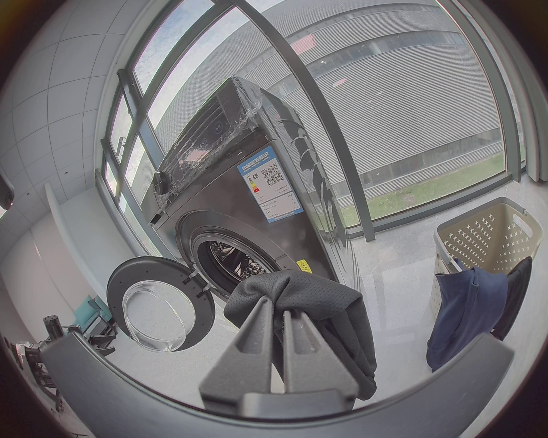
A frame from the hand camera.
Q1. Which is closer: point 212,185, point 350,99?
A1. point 212,185

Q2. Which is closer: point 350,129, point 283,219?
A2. point 283,219

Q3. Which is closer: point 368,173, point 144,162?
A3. point 368,173

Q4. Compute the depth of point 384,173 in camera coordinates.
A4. around 80.1 centimetres

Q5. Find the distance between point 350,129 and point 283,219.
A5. around 86.8 centimetres

